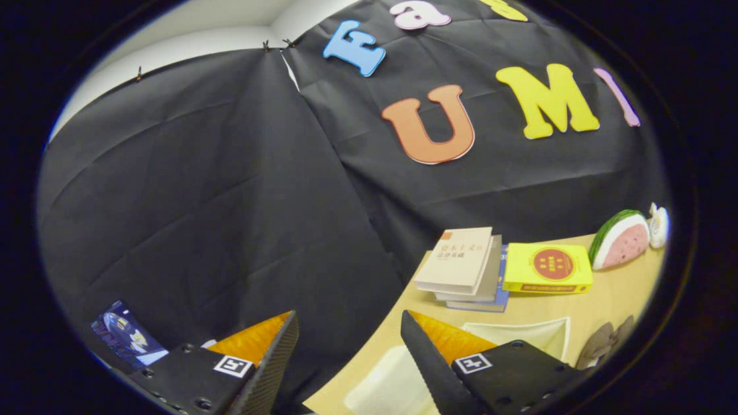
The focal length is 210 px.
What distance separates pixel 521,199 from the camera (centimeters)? 64.9 cm.
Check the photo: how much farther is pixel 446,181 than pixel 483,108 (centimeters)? 19.8 cm.
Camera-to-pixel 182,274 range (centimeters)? 48.0 cm.
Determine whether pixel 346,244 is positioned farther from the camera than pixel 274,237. Yes.
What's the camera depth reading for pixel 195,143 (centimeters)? 55.4 cm.
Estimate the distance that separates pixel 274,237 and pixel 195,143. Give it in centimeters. 52.9 cm.
